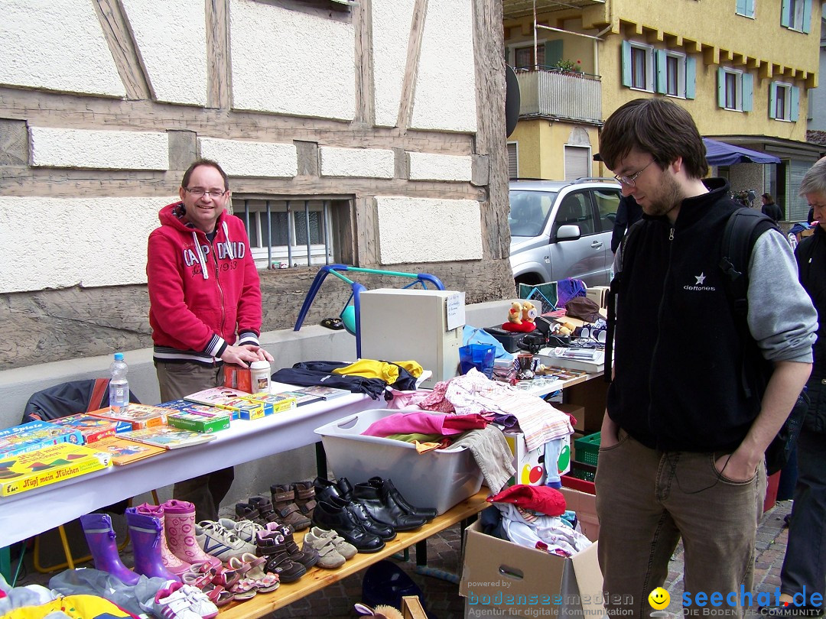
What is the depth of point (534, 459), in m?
3.484
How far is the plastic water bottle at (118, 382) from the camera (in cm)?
325.4
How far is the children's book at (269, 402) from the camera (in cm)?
327.5
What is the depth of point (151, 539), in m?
2.461
